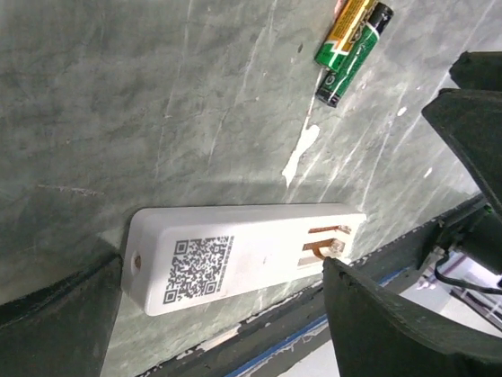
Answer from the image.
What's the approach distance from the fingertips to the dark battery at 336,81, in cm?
7
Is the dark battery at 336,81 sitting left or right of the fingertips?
right
